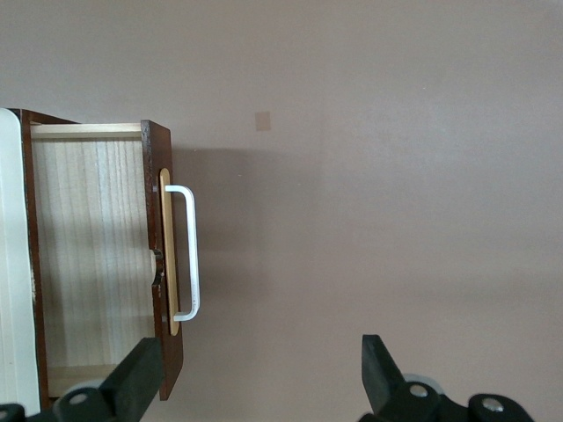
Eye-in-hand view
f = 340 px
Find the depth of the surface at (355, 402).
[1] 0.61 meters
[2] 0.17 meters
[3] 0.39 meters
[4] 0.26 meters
1
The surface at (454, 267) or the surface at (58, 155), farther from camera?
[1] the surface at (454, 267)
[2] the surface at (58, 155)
1
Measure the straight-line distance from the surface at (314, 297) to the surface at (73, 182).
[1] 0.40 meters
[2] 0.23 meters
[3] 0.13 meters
1
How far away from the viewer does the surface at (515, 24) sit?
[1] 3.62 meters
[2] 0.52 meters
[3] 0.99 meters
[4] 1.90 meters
2
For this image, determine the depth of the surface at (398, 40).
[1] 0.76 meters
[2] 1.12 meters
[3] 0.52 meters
3
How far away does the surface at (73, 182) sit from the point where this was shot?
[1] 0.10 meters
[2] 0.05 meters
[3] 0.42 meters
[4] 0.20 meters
3
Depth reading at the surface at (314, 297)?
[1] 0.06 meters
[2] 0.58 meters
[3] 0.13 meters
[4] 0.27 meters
2
